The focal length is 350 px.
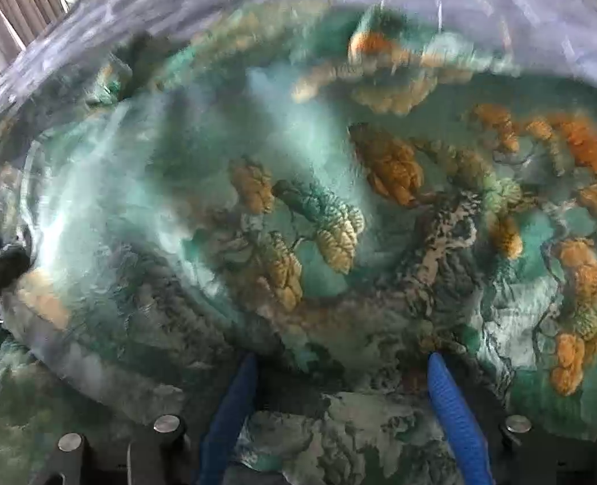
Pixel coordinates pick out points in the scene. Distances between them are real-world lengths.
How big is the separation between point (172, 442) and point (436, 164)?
0.386 feet

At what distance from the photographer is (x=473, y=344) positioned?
3.68 inches

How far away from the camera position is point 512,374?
84mm

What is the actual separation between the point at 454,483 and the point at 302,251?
0.087m

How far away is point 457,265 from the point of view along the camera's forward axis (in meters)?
0.102

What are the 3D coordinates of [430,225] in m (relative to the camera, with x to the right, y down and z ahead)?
(0.043, -0.006, 0.109)

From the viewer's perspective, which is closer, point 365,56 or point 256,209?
point 256,209

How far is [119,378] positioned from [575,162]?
19.0 cm

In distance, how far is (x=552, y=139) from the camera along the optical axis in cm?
10.6

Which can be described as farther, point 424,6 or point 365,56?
point 424,6

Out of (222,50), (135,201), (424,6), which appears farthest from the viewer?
(424,6)

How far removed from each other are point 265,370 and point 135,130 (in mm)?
133

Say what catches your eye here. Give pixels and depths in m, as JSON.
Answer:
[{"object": "garment", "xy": [346, 208], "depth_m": 0.117}]

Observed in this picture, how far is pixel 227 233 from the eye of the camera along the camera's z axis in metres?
0.126

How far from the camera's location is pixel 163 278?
128 mm

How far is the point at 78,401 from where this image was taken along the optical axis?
0.360 ft

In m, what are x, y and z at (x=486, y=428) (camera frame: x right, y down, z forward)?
(0.043, 0.044, 0.065)

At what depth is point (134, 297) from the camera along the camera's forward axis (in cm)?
12.7
